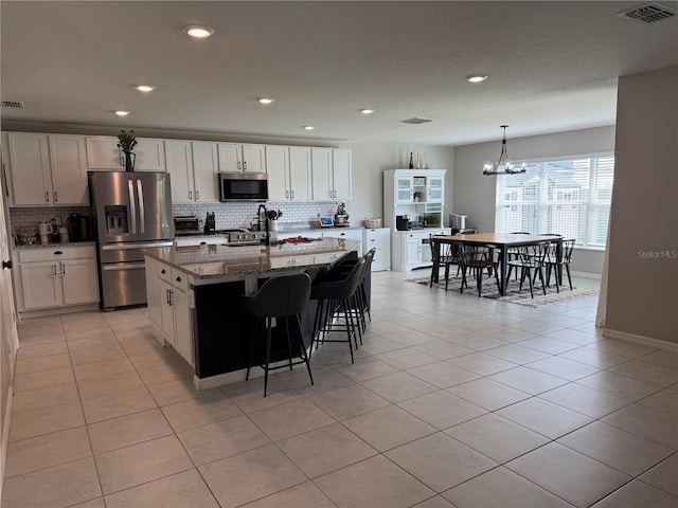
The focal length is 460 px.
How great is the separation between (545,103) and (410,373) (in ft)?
12.0

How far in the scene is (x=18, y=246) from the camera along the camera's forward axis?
18.6 ft

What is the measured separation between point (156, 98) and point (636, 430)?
4867mm

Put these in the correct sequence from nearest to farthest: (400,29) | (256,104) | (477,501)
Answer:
(477,501), (400,29), (256,104)

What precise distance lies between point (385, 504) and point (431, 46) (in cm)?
286

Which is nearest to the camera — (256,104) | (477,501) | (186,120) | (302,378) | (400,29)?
(477,501)

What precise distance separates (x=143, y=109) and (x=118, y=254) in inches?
74.3

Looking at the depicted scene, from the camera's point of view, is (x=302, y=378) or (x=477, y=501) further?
(x=302, y=378)

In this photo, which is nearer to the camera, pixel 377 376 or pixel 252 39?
pixel 252 39

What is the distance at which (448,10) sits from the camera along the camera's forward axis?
263 cm

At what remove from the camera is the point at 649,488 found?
2.23m

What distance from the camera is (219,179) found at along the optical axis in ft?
22.9

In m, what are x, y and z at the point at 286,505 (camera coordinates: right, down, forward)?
(-0.24, 1.16, 2.14)

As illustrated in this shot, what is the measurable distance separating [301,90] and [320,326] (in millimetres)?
2252

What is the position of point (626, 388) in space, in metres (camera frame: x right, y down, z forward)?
(2.08, 0.97, 3.36)

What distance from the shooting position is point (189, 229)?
6.85 meters

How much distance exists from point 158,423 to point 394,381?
1679 millimetres

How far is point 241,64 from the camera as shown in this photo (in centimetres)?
357

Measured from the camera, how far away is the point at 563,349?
423cm

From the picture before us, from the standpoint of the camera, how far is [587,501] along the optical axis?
2.13 meters

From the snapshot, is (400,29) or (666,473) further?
(400,29)

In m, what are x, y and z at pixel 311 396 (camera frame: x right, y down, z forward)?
(-0.19, 1.01, 3.31)

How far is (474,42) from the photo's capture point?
319 centimetres
